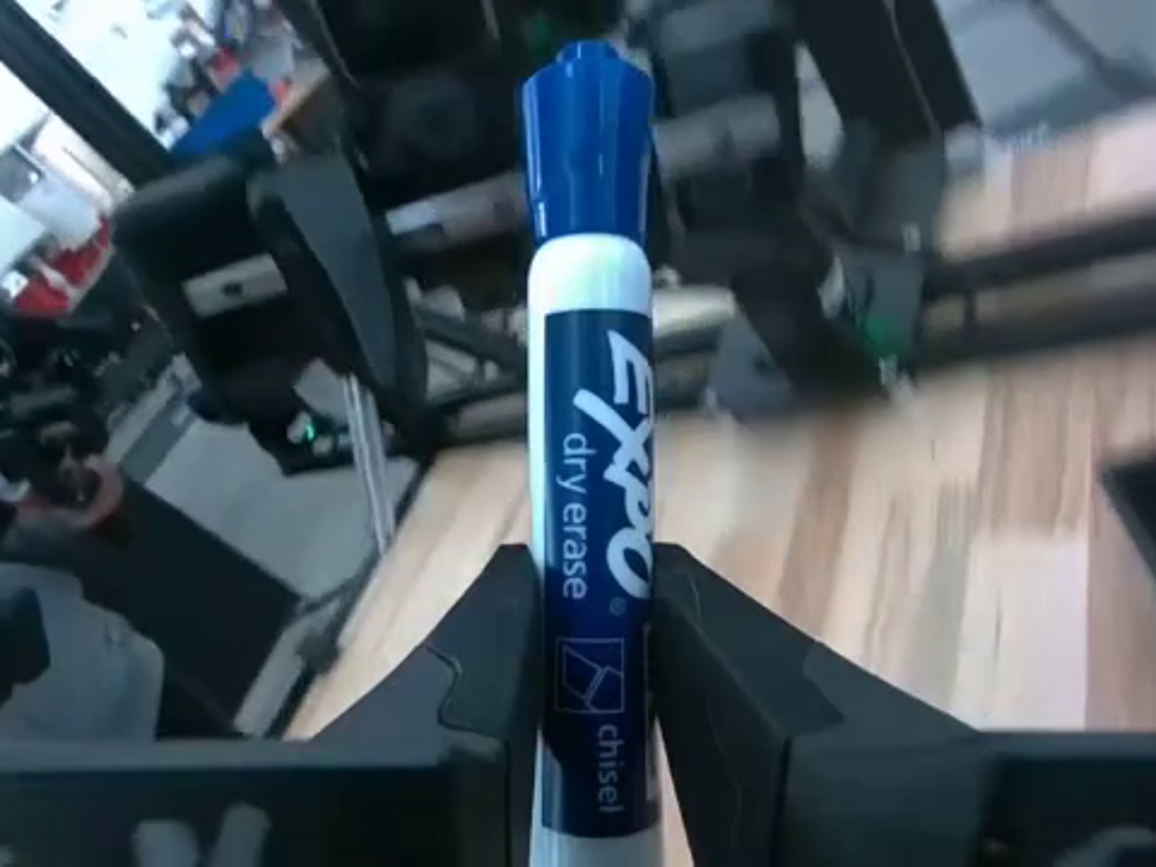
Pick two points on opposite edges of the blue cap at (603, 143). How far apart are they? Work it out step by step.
Physical span ≈ 1.6 cm
Opposite edges: (526, 143), (649, 143)
Span in the image = 649 − 526 = 123 px
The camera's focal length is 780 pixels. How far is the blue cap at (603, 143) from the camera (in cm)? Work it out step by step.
Distance = focal length × physical span / span in the image = 780 × 1.6 / 123 = 10.1 cm
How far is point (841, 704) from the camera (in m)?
0.06
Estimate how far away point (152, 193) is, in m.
0.21
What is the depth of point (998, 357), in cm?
39.6
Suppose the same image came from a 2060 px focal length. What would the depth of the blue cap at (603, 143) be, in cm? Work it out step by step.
Distance = focal length × physical span / span in the image = 2060 × 1.6 / 123 = 26.8 cm
